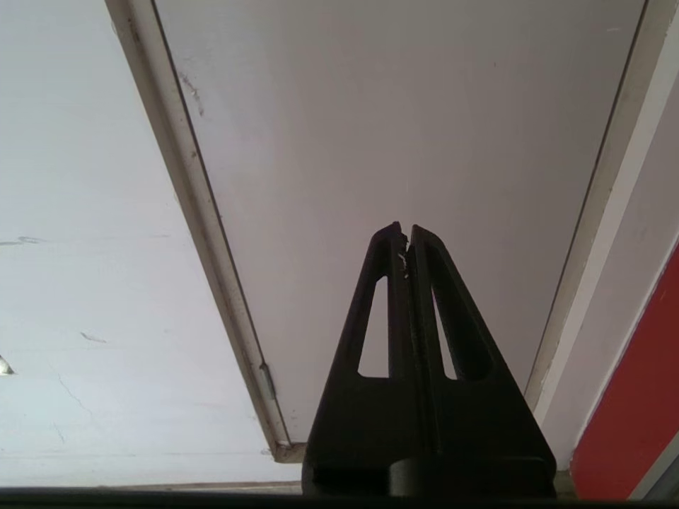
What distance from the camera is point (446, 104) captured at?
1.757 feet

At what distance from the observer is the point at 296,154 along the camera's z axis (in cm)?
58.5

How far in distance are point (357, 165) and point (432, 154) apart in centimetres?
9.6

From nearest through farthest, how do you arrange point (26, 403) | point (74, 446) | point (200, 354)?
point (200, 354) → point (26, 403) → point (74, 446)

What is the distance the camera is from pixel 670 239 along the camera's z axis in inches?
23.65

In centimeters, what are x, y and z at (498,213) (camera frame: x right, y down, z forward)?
(22.2, -5.8, 63.1)

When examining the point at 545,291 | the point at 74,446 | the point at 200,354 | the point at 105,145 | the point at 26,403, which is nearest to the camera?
the point at 105,145

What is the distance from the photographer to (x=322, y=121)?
1.824 feet

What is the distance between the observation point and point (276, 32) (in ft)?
1.62

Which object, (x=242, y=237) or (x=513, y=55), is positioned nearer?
(x=513, y=55)

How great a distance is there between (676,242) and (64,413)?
1121 mm

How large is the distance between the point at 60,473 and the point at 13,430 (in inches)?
7.63

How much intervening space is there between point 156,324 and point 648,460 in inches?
31.90

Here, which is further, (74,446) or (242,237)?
(74,446)

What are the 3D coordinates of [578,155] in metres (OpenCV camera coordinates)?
(0.305, -0.126, 0.570)

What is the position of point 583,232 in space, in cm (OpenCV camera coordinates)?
(35.3, -3.3, 64.5)

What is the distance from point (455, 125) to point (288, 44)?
0.21 meters

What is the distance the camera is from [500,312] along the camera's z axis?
0.76 metres

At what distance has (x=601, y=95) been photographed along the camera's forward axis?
520mm

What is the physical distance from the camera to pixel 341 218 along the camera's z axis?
0.65m

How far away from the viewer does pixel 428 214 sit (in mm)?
635

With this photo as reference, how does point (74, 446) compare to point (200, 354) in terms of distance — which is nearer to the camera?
point (200, 354)

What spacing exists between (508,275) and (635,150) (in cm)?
24.7
